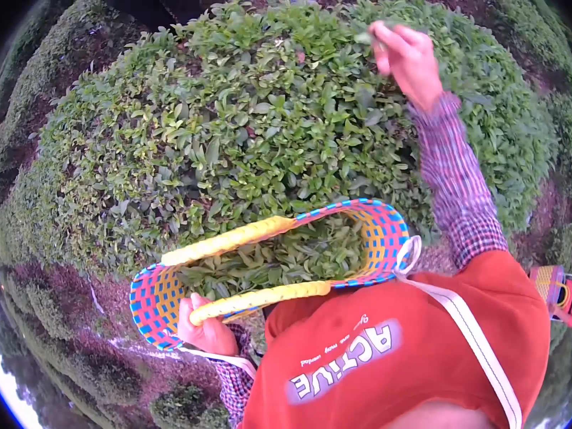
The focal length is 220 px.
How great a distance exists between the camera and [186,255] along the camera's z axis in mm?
182

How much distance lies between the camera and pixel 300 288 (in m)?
0.193

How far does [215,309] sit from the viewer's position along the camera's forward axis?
173mm

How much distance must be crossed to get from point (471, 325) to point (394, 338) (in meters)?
0.093

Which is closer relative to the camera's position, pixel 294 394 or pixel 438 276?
pixel 294 394

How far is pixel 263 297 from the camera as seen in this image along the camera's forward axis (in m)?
0.175

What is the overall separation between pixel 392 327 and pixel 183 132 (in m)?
0.473

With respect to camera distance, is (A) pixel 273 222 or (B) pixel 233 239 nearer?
(B) pixel 233 239

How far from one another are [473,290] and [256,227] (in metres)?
0.230

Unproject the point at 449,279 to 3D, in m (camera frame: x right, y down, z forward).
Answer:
(0.194, 0.076, 0.200)

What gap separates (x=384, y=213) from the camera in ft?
1.168

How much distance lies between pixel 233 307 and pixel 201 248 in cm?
5.8

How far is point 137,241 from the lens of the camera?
0.491m

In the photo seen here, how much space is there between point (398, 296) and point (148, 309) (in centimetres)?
43.7

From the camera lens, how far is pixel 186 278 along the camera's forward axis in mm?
435

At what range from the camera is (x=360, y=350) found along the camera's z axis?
0.571 feet

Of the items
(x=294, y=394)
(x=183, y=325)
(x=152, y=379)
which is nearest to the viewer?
(x=294, y=394)

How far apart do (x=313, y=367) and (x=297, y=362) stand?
0.022 m

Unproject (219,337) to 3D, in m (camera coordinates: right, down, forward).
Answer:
(-0.079, 0.144, 0.223)

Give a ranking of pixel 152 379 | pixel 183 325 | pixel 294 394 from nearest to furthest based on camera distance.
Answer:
pixel 294 394
pixel 183 325
pixel 152 379

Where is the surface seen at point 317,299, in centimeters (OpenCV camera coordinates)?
(5.7, 15.4, 37.8)

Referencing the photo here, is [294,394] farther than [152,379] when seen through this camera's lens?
No

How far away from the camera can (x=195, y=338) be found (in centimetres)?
22.0
